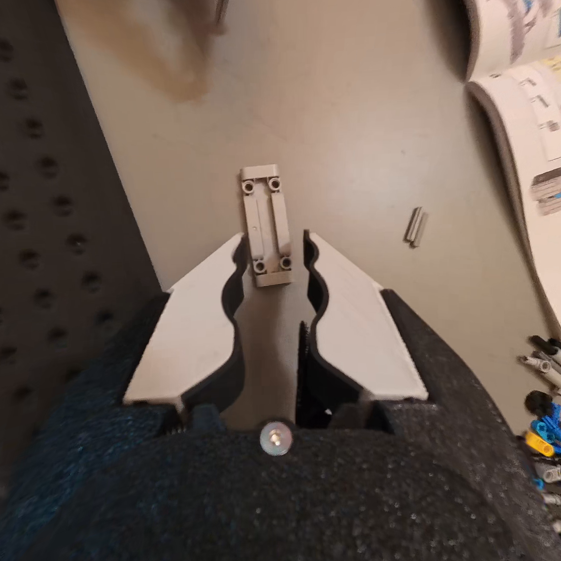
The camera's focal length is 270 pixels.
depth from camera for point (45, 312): 14.2 cm.
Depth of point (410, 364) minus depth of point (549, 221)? -11.0 cm.
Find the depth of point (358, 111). 17.4 cm.
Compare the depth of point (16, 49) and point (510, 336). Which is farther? Point (510, 336).
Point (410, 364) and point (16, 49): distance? 23.1 cm.
